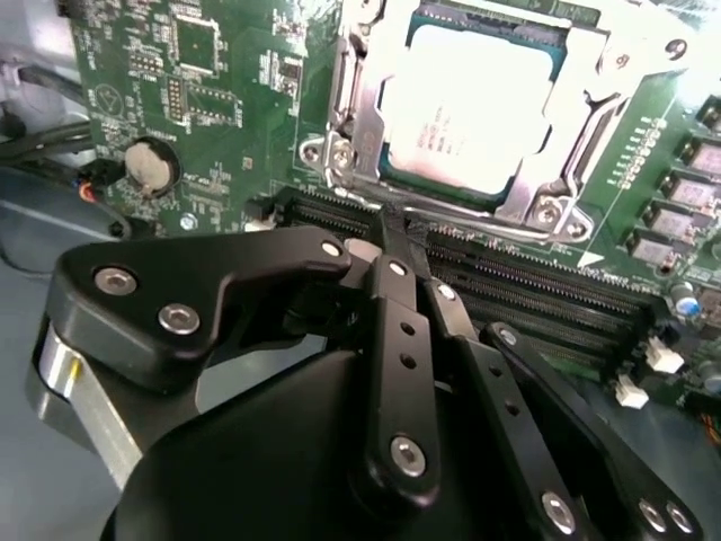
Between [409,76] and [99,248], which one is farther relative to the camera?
[409,76]

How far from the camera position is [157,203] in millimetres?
195

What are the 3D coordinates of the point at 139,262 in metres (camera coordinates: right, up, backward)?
(-0.038, 0.001, -0.077)

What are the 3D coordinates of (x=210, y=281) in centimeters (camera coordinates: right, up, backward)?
(-2.7, -0.2, -8.2)

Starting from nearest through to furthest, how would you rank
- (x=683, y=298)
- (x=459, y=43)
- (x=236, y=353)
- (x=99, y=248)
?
(x=99, y=248)
(x=236, y=353)
(x=459, y=43)
(x=683, y=298)

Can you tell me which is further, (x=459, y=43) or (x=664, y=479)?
(x=664, y=479)

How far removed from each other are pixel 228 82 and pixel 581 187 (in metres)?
0.12

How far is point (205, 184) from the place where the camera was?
7.13 inches

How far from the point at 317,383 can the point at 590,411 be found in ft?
0.21

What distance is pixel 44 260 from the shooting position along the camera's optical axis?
187 mm

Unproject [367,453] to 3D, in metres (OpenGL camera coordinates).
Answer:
(0.001, -0.025, -0.061)

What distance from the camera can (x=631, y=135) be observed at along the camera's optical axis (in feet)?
0.42

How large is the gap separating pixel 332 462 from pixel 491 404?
0.03 m

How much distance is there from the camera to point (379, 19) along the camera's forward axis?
12.4cm

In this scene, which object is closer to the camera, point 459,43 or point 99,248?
point 99,248

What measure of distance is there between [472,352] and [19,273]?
0.589ft

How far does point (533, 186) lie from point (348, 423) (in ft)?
0.33

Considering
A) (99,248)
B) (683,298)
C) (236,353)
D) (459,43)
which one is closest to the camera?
(99,248)

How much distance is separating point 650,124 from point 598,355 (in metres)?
0.09

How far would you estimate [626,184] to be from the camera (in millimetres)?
135

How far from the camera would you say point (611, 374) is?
0.539 ft

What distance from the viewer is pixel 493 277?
0.543ft

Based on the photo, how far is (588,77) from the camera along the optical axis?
0.12 meters
